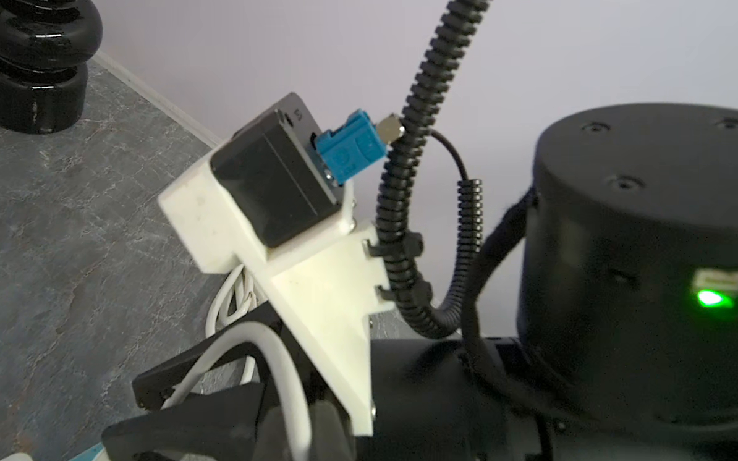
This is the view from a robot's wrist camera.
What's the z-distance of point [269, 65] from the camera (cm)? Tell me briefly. 45 centimeters.
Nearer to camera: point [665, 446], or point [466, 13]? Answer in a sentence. Point [466, 13] sits closer.
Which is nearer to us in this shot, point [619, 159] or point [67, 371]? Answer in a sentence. Point [619, 159] is closest.
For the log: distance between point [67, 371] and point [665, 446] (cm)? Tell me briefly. Somewhere around 30 centimeters.
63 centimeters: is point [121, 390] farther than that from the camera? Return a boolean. false
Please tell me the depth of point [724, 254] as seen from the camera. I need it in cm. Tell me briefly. About 9 centimeters from the camera.
